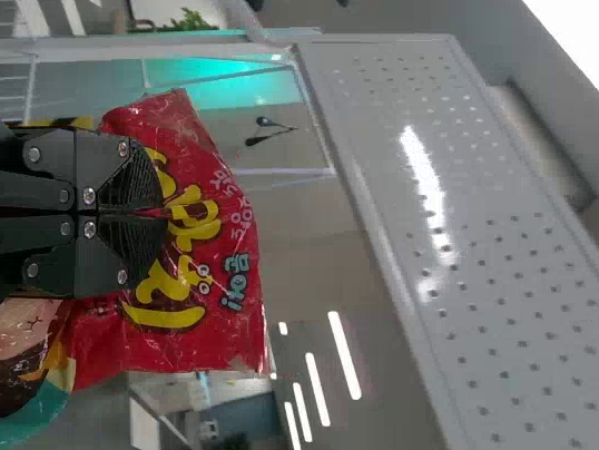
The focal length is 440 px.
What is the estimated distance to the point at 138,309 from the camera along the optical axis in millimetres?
186

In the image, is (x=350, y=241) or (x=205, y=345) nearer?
(x=205, y=345)

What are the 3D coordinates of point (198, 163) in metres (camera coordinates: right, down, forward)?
(-0.048, -0.030, 0.210)

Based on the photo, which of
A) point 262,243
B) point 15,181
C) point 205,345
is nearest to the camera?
point 15,181

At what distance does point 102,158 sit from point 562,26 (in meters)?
2.08

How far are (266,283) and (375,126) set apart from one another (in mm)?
1357

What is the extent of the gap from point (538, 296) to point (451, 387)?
10.7cm

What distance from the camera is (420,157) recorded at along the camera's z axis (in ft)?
1.26

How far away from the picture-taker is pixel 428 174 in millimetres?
374

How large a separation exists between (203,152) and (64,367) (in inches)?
4.32

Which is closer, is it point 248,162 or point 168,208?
point 168,208

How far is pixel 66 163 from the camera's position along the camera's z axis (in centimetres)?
12.6

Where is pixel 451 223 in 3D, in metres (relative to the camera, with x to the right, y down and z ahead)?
(0.122, -0.001, 0.349)

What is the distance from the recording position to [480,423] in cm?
27.0

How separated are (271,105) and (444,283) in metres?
1.63

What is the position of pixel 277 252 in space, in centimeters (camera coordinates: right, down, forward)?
(-7.4, 9.2, 151.0)

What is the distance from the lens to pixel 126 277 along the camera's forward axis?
154mm

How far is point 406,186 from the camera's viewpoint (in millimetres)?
364

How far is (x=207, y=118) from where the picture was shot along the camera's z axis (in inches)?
69.48

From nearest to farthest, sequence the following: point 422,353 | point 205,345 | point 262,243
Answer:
point 205,345
point 422,353
point 262,243

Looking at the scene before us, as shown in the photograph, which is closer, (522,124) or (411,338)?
(411,338)

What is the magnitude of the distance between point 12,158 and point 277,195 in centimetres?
147.6

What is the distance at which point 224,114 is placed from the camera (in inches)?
70.28
